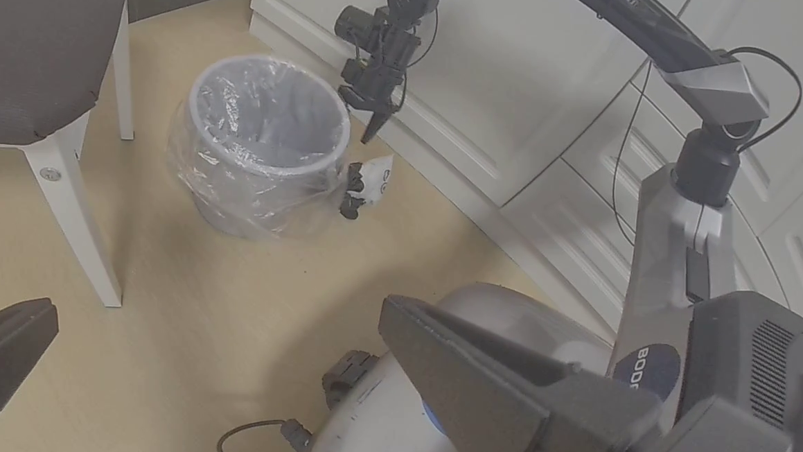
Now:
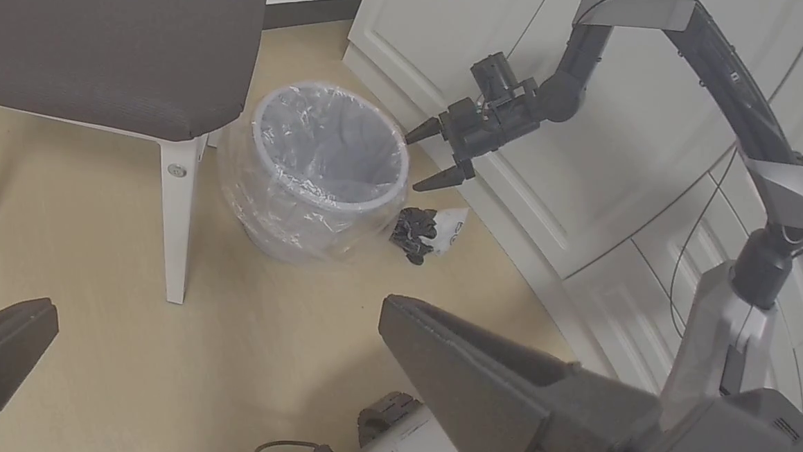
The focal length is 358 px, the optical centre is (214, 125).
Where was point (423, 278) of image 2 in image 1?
[362, 232]
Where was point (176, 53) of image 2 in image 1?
[20, 49]
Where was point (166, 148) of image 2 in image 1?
[29, 153]
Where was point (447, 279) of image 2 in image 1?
[386, 228]
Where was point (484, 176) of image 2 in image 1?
[405, 121]
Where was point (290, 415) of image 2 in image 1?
[254, 395]
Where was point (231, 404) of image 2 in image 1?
[193, 397]
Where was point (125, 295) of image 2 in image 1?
[62, 310]
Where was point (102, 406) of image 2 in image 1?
[64, 427]
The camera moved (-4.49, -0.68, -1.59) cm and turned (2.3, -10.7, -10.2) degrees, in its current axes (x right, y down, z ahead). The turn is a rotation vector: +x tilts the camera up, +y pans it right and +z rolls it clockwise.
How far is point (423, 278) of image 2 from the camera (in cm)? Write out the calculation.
In image 1: (362, 232)
Lens distortion: too large to triangulate
Depth by eye: about 59.4 cm
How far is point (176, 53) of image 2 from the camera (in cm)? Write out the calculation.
In image 1: (20, 49)
Lens distortion: too large to triangulate
Depth by eye: about 23.7 cm
